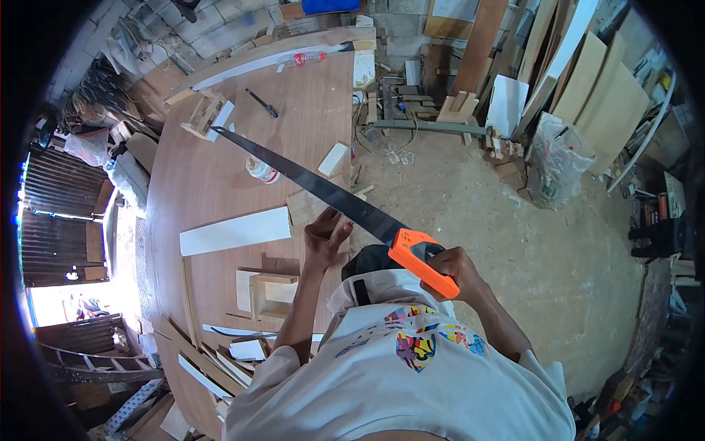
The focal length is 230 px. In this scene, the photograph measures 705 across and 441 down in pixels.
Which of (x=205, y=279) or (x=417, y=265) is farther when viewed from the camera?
(x=205, y=279)

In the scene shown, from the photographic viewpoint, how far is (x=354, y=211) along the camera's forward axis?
33.2cm

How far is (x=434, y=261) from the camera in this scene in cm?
34.1

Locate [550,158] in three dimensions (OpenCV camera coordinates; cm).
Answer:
(113.0, -42.6, 97.5)

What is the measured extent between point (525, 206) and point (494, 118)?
73.6 centimetres

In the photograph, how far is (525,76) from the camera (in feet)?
3.468

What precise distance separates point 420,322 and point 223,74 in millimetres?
1413

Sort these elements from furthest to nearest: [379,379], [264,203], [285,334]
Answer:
[264,203], [285,334], [379,379]

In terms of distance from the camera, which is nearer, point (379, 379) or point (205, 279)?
point (379, 379)

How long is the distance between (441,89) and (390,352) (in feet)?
5.873

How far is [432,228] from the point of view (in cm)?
149.6

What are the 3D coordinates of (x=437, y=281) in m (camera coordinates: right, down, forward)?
(0.104, 0.076, 0.307)

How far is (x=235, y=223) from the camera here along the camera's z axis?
78.2 cm

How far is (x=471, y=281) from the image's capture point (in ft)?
1.047

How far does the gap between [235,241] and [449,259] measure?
77.7 centimetres

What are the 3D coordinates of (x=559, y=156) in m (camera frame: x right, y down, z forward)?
(1.164, -0.432, 0.923)

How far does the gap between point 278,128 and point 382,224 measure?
71.1 centimetres

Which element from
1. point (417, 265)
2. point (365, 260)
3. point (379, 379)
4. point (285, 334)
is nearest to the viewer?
point (379, 379)

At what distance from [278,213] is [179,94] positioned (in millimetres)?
1171

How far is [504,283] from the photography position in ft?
4.704

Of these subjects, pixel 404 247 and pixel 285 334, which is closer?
pixel 404 247

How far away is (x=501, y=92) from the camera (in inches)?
46.69

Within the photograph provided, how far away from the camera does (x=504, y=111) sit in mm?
1301
